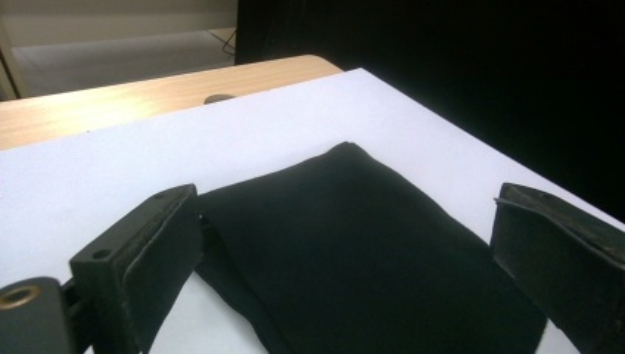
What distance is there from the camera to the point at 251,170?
0.292 metres

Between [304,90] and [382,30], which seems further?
[382,30]

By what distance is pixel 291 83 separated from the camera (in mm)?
478

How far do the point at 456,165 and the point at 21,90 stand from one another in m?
1.506

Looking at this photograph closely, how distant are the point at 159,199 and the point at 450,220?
248 millimetres

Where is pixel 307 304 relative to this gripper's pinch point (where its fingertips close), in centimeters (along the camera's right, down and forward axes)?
(-1.3, 7.1, 8.4)

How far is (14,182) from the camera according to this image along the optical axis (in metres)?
0.224

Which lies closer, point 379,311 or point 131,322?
point 131,322

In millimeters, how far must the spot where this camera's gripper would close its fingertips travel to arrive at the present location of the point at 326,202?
143

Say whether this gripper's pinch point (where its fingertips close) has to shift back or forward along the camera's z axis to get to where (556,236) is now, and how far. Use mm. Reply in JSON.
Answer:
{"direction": "back", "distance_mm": 43}

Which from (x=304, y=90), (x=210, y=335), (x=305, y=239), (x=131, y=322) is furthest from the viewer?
(x=304, y=90)

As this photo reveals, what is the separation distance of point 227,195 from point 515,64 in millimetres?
839

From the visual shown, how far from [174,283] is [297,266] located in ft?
0.446

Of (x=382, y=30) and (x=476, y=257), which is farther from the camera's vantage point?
(x=382, y=30)

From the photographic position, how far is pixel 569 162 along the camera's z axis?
2.494 ft

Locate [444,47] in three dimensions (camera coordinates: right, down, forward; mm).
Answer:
(368, -362, 890)

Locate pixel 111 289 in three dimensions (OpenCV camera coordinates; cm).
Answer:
(-3.7, 2.1, 5.9)

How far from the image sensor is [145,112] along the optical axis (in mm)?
346

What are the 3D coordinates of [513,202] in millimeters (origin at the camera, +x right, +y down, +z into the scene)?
(53, 7, 84)

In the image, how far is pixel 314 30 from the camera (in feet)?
4.124

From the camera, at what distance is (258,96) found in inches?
15.22

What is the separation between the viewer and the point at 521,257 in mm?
81

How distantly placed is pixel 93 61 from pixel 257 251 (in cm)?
176.4

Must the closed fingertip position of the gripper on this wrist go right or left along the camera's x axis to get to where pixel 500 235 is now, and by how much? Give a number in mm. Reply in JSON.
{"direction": "right", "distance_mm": 43}

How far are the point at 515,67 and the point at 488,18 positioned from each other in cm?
13.9

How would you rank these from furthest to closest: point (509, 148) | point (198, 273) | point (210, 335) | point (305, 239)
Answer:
point (509, 148), point (305, 239), point (198, 273), point (210, 335)

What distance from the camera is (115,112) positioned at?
1.098 ft
